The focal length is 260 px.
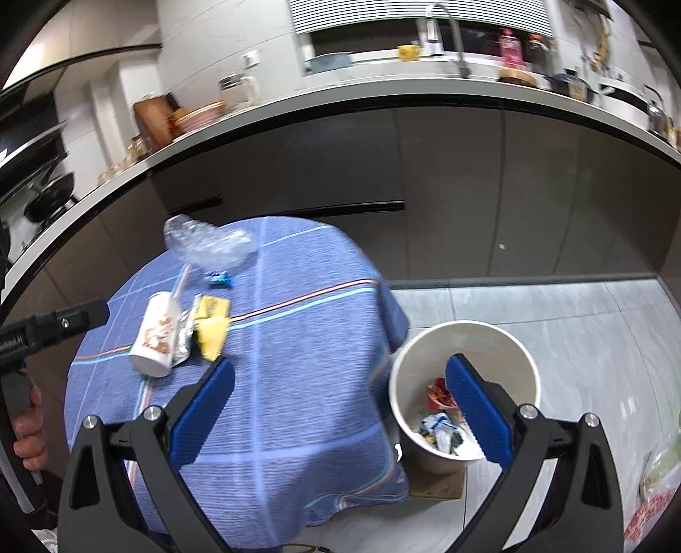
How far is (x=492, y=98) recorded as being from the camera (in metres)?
0.522

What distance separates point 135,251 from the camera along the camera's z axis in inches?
32.65

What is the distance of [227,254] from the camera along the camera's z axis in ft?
1.144

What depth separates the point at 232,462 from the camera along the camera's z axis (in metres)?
0.159

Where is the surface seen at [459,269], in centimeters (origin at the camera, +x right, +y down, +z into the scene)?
(46.7, -5.3, 96.3)

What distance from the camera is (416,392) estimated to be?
415 mm

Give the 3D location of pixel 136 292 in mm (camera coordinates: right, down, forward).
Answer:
(-401, 17, 398)

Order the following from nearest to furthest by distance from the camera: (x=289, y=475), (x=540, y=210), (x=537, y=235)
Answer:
(x=289, y=475) < (x=540, y=210) < (x=537, y=235)

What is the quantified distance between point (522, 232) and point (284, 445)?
99.0 centimetres

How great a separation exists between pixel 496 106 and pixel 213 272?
2.735ft

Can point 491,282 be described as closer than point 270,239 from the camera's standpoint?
No

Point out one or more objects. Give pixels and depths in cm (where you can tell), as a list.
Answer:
- blue cloth table (298, 340): 25.0 cm
- yellow wrapper (211, 326): 22.6 cm
- white bin (528, 370): 26.3 cm
- crushed clear plastic bottle (204, 243)
- white paper cup (158, 336): 22.6 cm
- cluttered kitchen counter (383, 89): 57.8 cm

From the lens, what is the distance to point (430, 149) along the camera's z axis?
2.226 ft

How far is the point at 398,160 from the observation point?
2.373 ft

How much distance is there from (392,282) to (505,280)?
0.492m

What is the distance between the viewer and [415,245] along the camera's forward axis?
0.922 metres

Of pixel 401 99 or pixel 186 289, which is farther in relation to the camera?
pixel 401 99

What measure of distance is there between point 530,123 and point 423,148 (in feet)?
1.229
